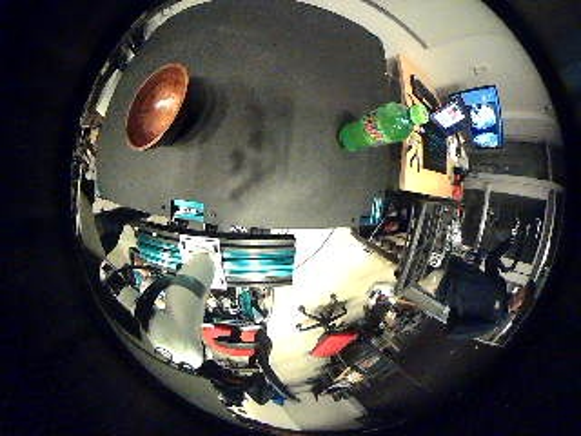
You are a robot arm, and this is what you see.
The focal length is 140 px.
Question: Is the camera closer to the green bottle near (380,126) than to the pale floor near (345,262)? Answer yes or no.
Answer: yes

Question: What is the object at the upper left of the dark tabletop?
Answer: It is a reddish-brown bowl that looks wooden.

Question: is the camera less than 25 inches away from the spot at (246,137)
Answer yes or no.
Answer: yes

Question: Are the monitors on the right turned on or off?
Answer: Turned on

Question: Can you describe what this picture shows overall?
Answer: This is a round fisheye view of a cluttered indoor workspace. A dark grey tabletop holds a brown bowl and a green soda bottle, with a light wooden desk and lit monitors off to the right. Below the tabletop there is a pale floor, a robot arm and assorted equipment.

Question: Between the table near (271,109) and the green bottle near (380,126), how far is it? Roughly is fine.
Answer: 10 inches

Question: What distance separates the table near (271,109) from the camera? Roughly is fine.
Answer: 11 inches

